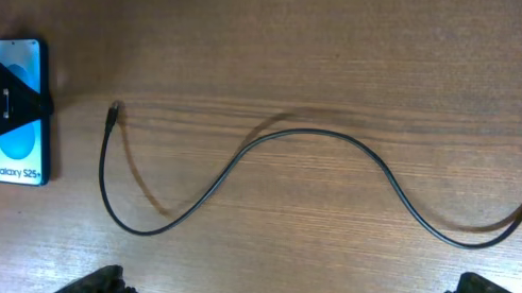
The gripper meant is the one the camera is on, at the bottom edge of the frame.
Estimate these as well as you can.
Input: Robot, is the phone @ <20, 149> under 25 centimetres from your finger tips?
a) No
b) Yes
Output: a
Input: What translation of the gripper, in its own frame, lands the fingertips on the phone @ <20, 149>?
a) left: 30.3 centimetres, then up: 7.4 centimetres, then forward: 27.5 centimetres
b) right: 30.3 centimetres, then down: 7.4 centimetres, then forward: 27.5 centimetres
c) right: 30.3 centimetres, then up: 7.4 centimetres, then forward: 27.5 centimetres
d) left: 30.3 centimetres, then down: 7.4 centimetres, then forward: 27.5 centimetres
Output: d
